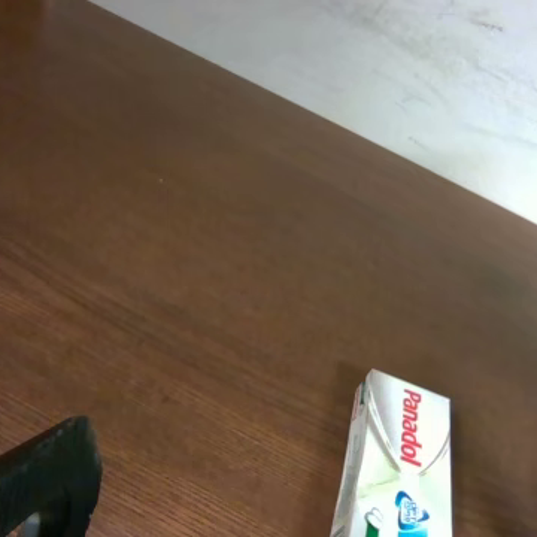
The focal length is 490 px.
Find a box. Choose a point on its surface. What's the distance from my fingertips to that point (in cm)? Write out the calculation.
Where the fingertips would meet: pixel (332, 440), depth ≈ 9.5 cm
Box: pixel (393, 504), depth ≈ 22.2 cm
Forward = object depth − fingertip depth = 22.2 − 9.5 = 12.7 cm
Right of the fingertips ≈ 2.7 cm
Down from the fingertips ≈ 7.5 cm
Distance = √(forward² + right² + down²) = √(12.7² + 2.7² + 7.5²) = 15.0 cm
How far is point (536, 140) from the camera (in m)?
0.550
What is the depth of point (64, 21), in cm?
54.9
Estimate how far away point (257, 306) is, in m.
0.325
